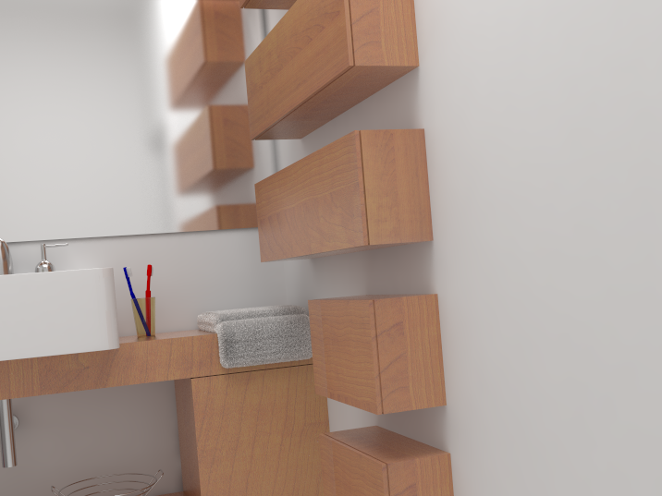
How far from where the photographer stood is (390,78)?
1.89 m

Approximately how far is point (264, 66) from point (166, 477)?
1380 millimetres

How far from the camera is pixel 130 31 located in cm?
275

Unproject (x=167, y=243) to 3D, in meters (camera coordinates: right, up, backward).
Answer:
(-0.55, 0.02, -2.76)

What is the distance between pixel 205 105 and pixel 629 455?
199 centimetres

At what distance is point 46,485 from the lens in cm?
258

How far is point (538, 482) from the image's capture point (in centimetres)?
146

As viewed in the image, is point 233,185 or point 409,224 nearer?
point 409,224

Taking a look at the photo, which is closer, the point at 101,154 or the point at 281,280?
the point at 101,154

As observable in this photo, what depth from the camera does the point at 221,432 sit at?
242cm

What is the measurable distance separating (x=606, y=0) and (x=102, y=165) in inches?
73.7

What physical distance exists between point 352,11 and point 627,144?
0.77m

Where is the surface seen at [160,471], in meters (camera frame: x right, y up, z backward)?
(-0.57, -0.75, -2.71)

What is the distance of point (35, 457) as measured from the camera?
2578 millimetres

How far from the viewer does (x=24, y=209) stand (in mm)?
2607

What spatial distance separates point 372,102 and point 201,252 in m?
0.99

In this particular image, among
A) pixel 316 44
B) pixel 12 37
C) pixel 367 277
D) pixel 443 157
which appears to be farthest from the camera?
pixel 12 37

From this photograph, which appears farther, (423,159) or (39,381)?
(39,381)

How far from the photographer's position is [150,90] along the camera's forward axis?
2.76m

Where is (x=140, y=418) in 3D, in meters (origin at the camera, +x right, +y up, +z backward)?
(-0.63, -0.57, -2.70)

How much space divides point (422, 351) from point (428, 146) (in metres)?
0.44

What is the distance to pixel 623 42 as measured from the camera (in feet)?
3.92

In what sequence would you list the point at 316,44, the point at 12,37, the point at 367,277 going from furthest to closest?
the point at 12,37, the point at 367,277, the point at 316,44
